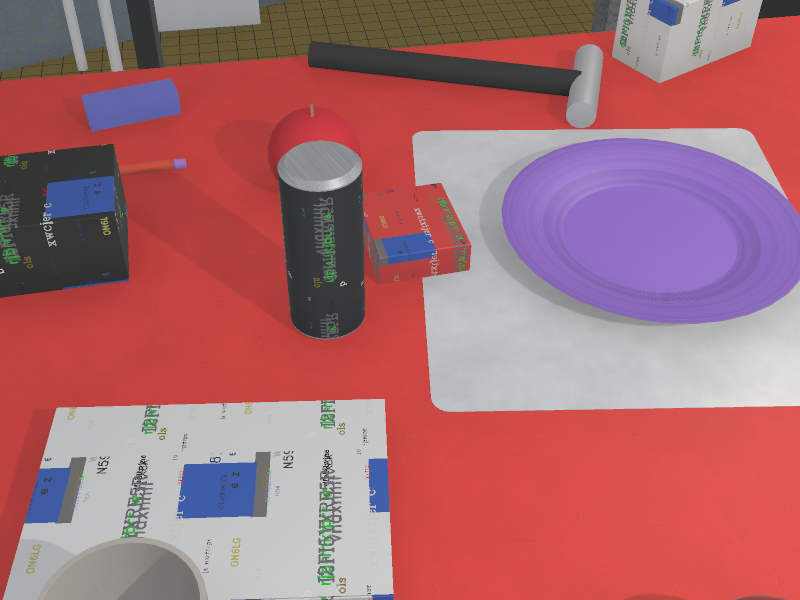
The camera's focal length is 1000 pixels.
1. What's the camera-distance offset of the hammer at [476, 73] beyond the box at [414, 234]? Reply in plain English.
From the camera, the hammer at [476, 73] is more distant than the box at [414, 234] by 19.4 centimetres.
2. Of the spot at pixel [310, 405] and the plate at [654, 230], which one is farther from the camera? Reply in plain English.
As for the plate at [654, 230] and the spot at pixel [310, 405], the farther away is the plate at [654, 230].
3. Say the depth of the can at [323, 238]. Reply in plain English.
The range from the camera to the can at [323, 238] is 63.2 centimetres.
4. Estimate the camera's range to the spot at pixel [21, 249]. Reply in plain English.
The spot at pixel [21, 249] lies at roughly 70.2 centimetres from the camera.
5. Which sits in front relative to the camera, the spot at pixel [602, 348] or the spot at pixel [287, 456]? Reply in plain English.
Of the spot at pixel [602, 348] and the spot at pixel [287, 456], nearest the camera position is the spot at pixel [287, 456].
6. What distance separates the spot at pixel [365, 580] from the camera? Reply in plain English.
The depth at the spot at pixel [365, 580] is 53.4 centimetres.
